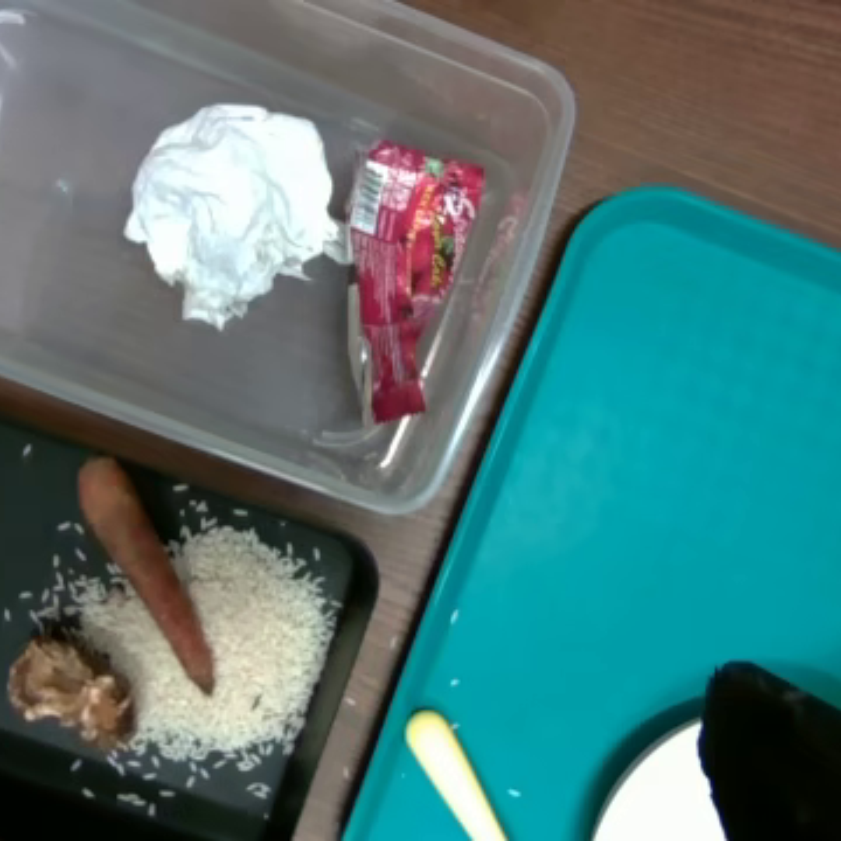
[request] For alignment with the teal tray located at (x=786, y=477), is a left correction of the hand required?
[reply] no
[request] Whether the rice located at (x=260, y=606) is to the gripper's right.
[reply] no
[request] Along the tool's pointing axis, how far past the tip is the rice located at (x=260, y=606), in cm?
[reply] 23.3
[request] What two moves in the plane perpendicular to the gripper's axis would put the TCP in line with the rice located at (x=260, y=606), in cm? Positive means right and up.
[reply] -4.3, -18.0
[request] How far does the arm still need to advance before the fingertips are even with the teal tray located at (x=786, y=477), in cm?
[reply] 27.4
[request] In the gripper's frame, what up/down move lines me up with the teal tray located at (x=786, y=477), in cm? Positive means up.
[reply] -12.8
